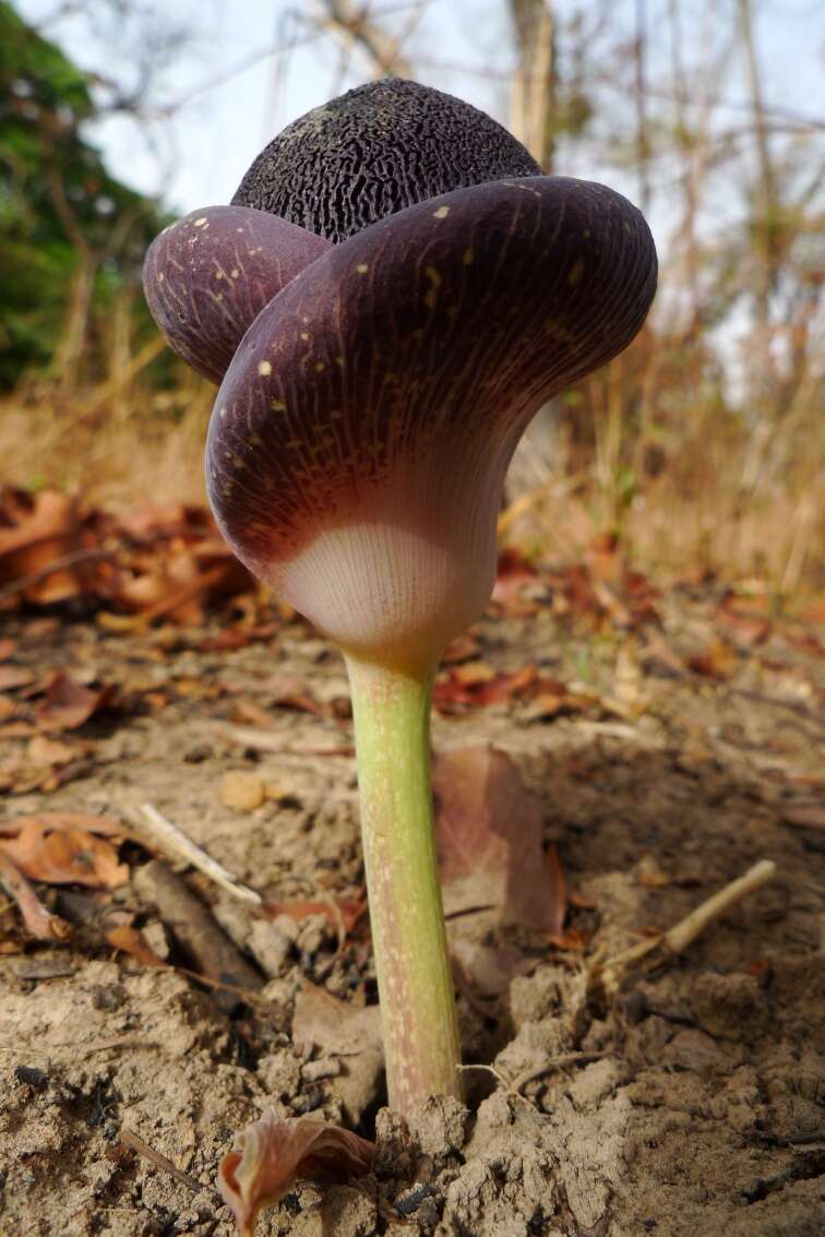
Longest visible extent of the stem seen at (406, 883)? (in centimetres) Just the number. 9.8
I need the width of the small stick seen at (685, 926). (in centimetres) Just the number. 0.7
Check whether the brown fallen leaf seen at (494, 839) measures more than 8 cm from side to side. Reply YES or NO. NO
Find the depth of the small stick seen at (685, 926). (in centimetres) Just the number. 34.1
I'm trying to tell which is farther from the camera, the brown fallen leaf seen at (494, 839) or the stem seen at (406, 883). brown fallen leaf
